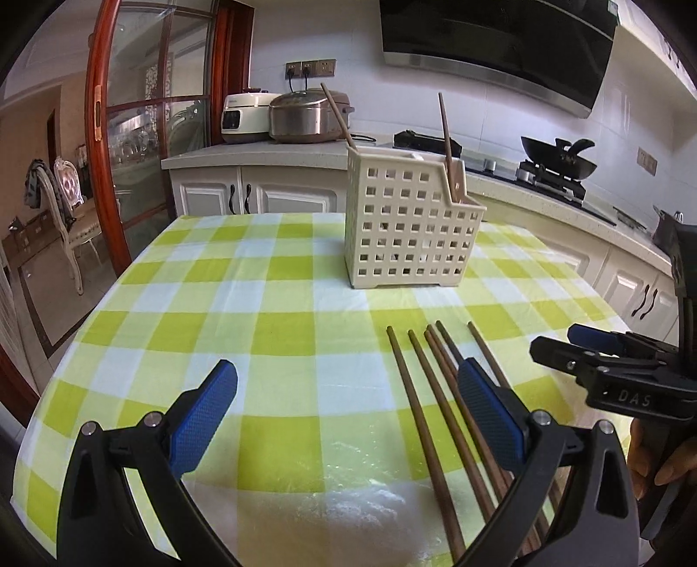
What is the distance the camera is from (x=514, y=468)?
5.6cm

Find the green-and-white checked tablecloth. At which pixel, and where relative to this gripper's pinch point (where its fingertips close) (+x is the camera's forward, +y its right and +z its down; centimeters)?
[279,314], offset (13.0, -6.8, -0.7)

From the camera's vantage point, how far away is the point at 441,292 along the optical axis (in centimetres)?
30.9

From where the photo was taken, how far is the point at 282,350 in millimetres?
223

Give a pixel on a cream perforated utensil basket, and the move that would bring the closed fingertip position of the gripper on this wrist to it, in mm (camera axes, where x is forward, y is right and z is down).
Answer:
[407, 220], offset (128, 60, -101)

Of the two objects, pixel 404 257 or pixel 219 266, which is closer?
pixel 404 257

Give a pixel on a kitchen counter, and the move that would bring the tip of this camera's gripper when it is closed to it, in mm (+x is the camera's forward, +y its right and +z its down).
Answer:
(261, 153), offset (522, -237, -405)

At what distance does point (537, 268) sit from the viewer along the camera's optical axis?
0.39 meters

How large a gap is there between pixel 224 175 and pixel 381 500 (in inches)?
35.01

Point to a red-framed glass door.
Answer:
(130, 131)

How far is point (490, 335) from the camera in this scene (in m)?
0.25

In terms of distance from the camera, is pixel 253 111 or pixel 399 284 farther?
pixel 253 111

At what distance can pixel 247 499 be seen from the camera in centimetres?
11.8

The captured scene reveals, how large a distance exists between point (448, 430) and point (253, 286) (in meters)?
0.25

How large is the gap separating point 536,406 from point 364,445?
157mm

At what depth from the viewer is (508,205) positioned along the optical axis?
0.54m

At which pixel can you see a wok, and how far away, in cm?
[559, 159], 55.4 cm

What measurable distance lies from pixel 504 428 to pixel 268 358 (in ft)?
0.62

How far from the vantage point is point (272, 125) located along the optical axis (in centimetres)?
80.5

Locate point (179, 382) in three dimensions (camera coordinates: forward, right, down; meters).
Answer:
(0.181, -0.139, 0.079)

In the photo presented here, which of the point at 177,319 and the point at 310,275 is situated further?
the point at 310,275

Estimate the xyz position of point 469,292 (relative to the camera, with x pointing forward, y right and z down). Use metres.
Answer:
(0.312, 0.152, 0.007)
